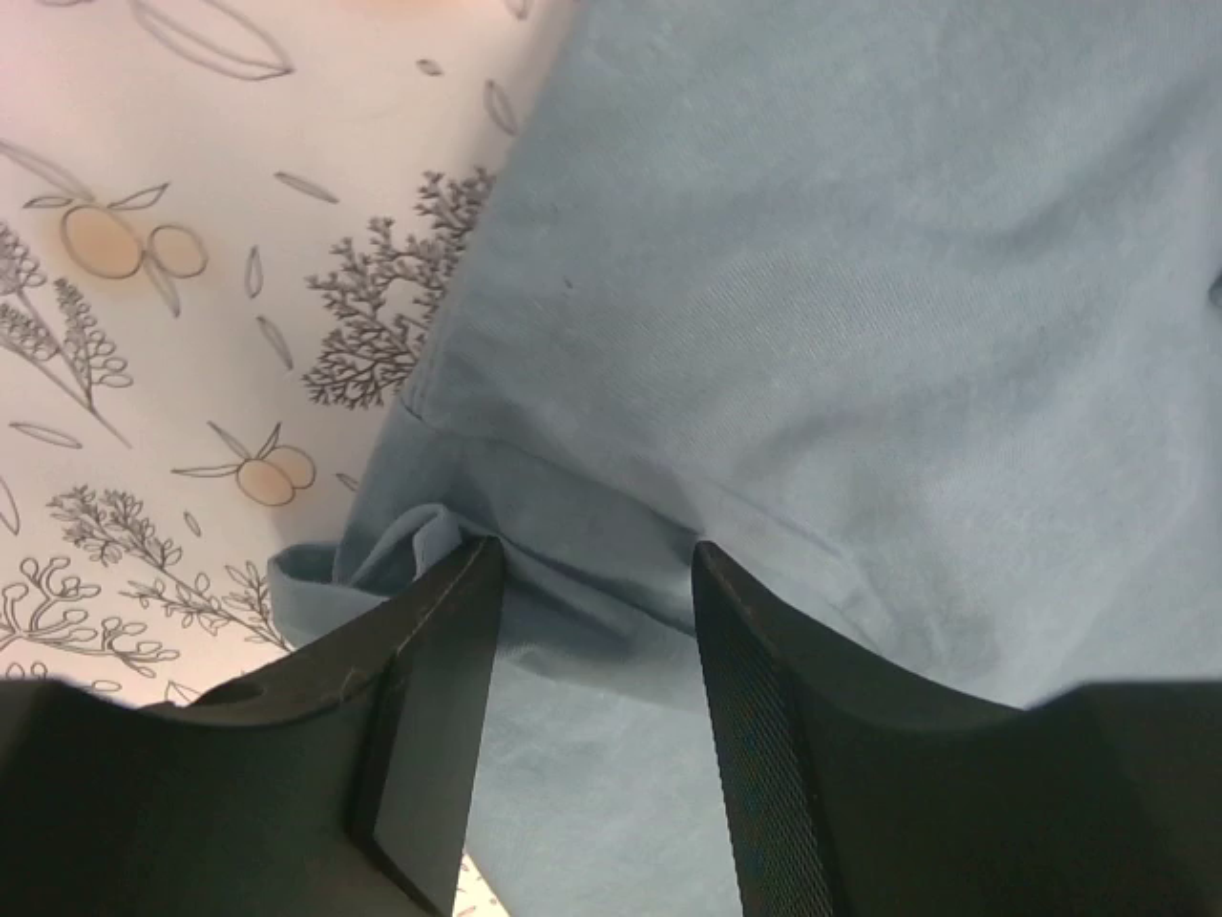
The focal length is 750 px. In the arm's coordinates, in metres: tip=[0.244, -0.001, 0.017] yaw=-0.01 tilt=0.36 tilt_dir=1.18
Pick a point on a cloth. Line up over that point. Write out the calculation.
Cloth: pixel (829, 291)
Spot straight below the gripper: (587, 549)
Offset right in the image ≈ 0.042 m
Offset up in the image ≈ 0.050 m
Image right, in the arm's axes = (cos(yaw), sin(yaw)) = (cos(-0.01), sin(-0.01)) = (1.000, -0.010)
Image up, in the arm's axes = (-sin(yaw), cos(yaw)) = (0.010, 1.000)
Move = offset right * image right + offset up * image up = 0.042 * (1.000, -0.010) + 0.050 * (0.010, 1.000) = (0.043, 0.050) m
Target = tip + move = (0.244, -0.001) + (0.043, 0.050) = (0.287, 0.049) m
Distance to move = sqrt(0.043^2 + 0.050^2) = 0.066 m
Lined up before moving (within 0.02 m)? 0.066 >= 0.02, so no
